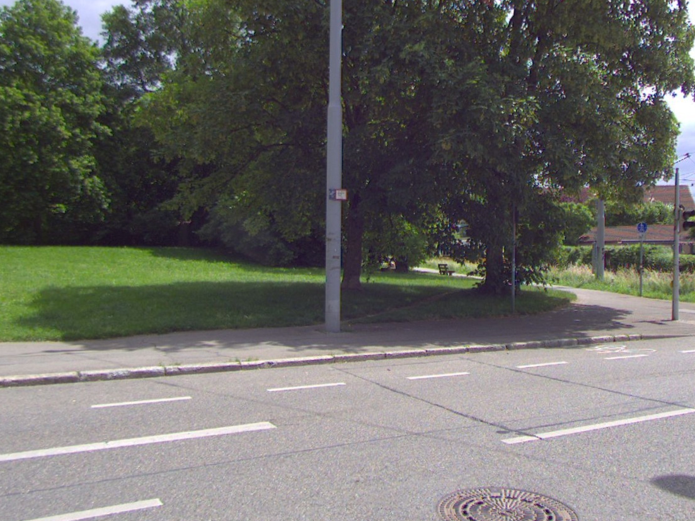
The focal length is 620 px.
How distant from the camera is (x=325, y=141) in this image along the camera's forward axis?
39.7 feet

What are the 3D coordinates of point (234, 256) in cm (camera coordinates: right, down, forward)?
(-617, -24, 3444)

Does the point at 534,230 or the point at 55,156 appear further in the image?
the point at 55,156

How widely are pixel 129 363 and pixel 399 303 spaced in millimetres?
8839

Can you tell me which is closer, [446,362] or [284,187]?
[446,362]

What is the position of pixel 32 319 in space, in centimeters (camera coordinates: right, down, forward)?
(-584, 104, 1177)

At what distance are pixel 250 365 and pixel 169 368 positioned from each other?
1113 mm

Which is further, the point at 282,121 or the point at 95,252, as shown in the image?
the point at 95,252

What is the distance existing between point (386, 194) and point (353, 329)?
10.6ft

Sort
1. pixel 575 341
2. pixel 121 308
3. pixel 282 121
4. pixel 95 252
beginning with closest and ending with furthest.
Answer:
pixel 575 341 < pixel 121 308 < pixel 282 121 < pixel 95 252

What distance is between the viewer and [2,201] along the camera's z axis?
1330 inches

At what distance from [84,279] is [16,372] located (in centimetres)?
1177

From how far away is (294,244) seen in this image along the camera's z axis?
34912mm

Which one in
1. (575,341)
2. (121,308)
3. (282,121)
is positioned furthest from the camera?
(282,121)

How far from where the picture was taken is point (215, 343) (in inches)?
401

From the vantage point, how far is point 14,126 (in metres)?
33.6

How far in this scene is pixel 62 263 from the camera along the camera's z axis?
1020 inches

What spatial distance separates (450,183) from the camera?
1399cm

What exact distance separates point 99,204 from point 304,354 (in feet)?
102

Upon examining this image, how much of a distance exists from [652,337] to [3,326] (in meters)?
12.3

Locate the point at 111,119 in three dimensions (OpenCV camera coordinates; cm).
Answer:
(-1394, -804, 3736)

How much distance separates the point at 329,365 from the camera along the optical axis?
8.93m

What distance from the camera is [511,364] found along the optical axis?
905 centimetres
